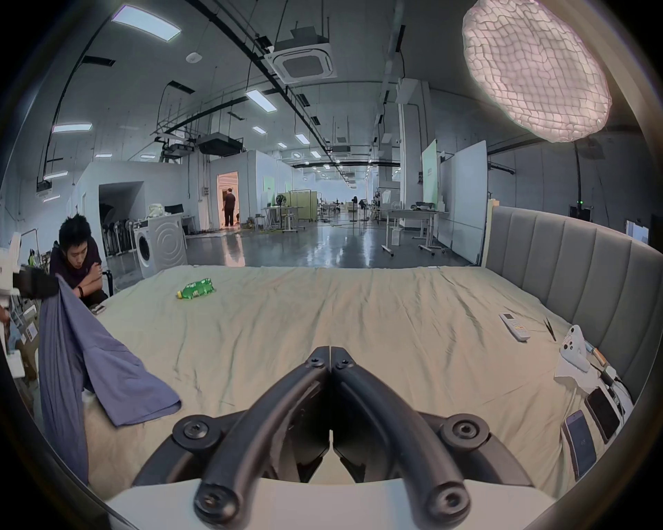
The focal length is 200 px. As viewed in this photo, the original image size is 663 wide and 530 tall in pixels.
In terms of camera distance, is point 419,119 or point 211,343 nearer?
point 211,343

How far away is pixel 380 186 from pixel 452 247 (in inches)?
167.47

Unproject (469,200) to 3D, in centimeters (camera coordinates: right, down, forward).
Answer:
(207.5, -97.8, 239.3)

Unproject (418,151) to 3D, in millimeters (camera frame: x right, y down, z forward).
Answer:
(2529, -3326, 4784)

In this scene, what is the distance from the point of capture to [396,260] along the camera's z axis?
110.85 inches

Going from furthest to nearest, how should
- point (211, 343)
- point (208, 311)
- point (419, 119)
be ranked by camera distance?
1. point (419, 119)
2. point (208, 311)
3. point (211, 343)

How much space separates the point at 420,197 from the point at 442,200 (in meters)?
2.104

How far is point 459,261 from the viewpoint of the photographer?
266.8cm

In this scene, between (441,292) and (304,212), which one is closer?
(441,292)

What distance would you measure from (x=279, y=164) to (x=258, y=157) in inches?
40.47

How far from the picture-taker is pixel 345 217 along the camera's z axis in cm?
668.5

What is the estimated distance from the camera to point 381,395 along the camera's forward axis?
0.065 meters

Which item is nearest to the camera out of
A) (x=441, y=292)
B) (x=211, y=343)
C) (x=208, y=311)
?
(x=211, y=343)

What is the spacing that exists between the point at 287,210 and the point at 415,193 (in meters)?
3.936

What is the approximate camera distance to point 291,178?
6.949m

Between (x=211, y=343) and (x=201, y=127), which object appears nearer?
(x=211, y=343)

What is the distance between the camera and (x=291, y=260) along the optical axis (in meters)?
2.989

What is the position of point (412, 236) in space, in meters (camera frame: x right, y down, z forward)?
(1.989, -0.699, 4.526)

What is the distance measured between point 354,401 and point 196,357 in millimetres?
465

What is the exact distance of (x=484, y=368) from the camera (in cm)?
30.2

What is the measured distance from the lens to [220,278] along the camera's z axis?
860mm

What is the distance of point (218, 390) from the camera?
28.3 cm

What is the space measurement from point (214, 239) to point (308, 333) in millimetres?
5751
